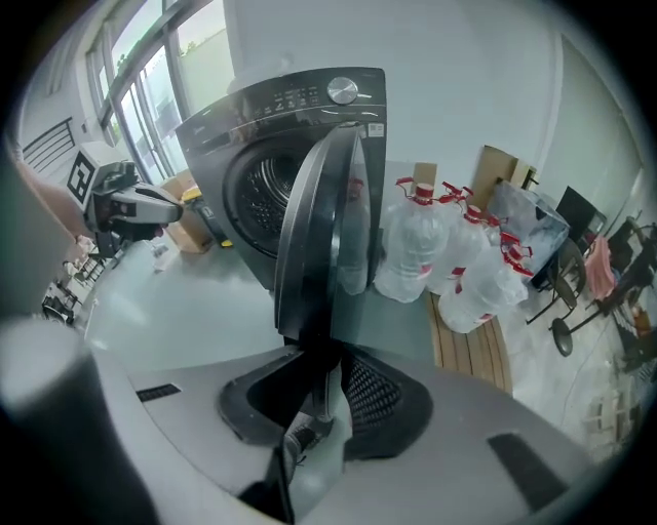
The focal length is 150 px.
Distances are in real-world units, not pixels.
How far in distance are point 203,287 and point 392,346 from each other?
127.7 centimetres

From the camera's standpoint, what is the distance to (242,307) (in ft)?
2.779

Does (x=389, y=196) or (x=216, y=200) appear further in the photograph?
(x=389, y=196)

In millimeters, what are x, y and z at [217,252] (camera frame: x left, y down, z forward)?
(963, -116, 1175)

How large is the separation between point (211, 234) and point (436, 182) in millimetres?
1836

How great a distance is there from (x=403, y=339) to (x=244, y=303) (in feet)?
2.933

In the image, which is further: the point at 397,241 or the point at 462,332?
the point at 462,332

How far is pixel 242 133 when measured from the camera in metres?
0.292

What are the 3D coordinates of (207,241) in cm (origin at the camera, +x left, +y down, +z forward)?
(109.9, -22.6, 120.2)

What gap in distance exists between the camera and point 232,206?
18.68 inches

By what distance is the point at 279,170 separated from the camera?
42.3 centimetres

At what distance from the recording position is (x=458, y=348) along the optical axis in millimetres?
615

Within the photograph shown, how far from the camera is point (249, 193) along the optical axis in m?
0.463

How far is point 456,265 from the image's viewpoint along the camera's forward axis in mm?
642

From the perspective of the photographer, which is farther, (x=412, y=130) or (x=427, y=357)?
(x=412, y=130)

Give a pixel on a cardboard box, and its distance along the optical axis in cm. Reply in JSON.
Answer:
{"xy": [190, 232], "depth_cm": 102.3}

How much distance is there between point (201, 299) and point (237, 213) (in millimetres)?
807

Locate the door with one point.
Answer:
[322, 220]

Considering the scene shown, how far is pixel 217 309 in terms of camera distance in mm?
850
